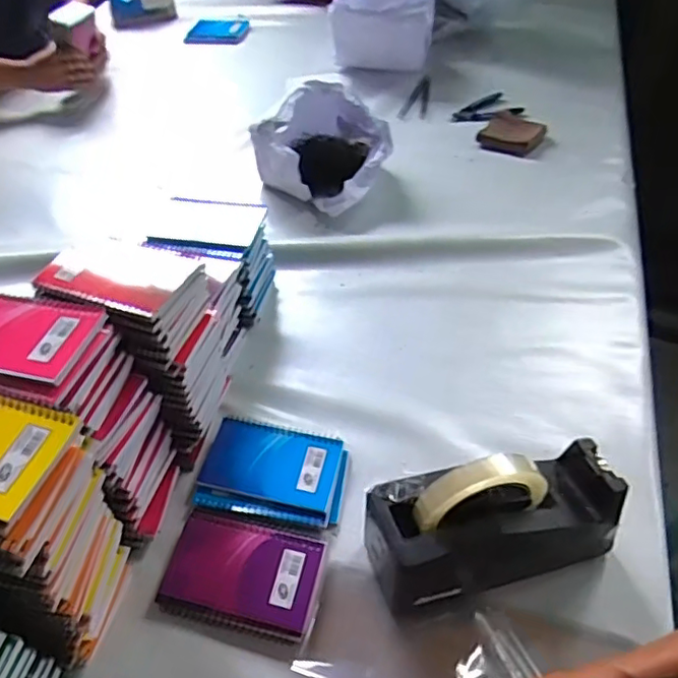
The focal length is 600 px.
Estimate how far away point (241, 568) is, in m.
0.528
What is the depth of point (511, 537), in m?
0.458
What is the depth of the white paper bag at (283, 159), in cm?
91.4
